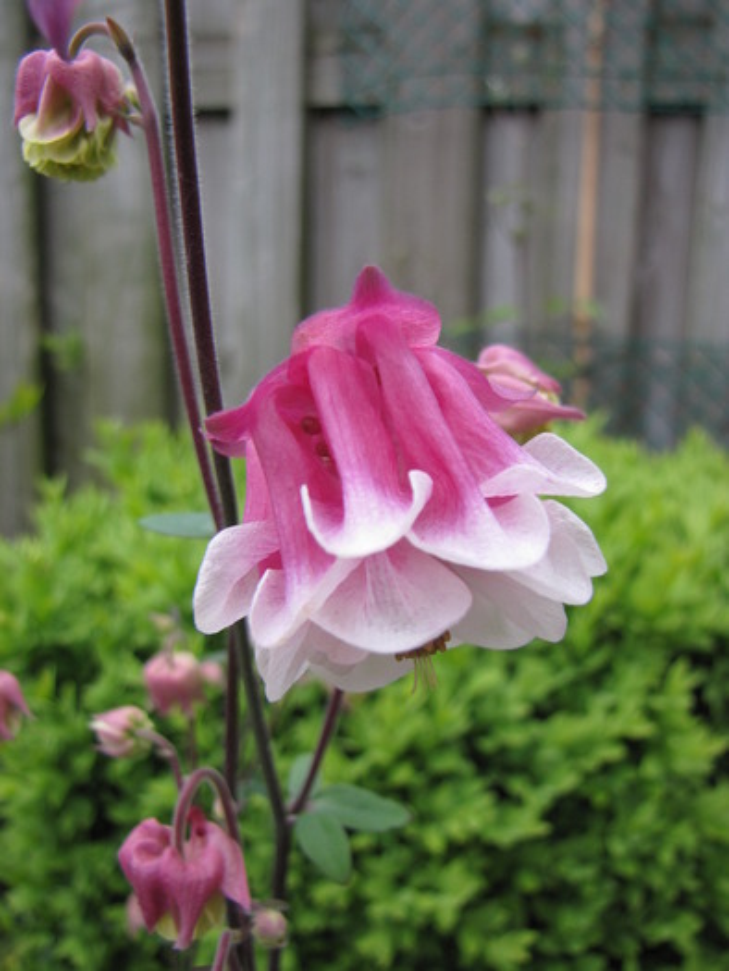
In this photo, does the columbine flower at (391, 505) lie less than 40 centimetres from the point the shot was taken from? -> Yes
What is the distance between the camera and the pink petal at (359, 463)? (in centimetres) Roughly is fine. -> Approx. 21 centimetres
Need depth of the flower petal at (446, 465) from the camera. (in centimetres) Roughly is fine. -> Approx. 21 centimetres
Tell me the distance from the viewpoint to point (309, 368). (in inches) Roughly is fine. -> Approx. 9 inches
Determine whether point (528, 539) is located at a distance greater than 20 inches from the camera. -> No
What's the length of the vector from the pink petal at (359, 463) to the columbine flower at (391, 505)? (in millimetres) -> Approx. 9 millimetres
